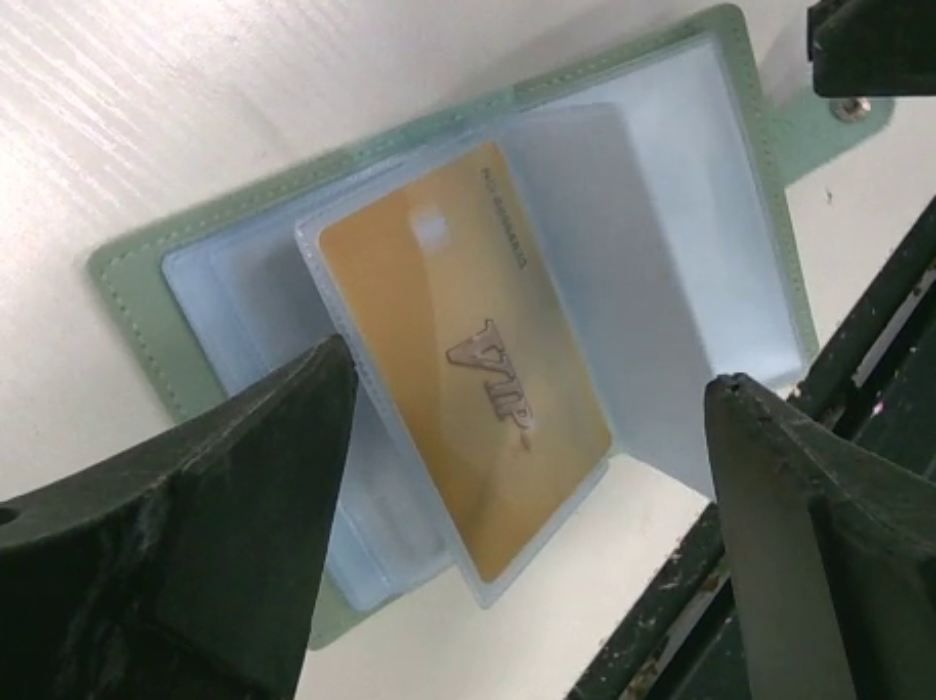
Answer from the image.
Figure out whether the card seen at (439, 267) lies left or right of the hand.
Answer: Left.
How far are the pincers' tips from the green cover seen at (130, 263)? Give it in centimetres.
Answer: 8.7 cm.
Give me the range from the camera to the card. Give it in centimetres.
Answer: 16.6 cm.
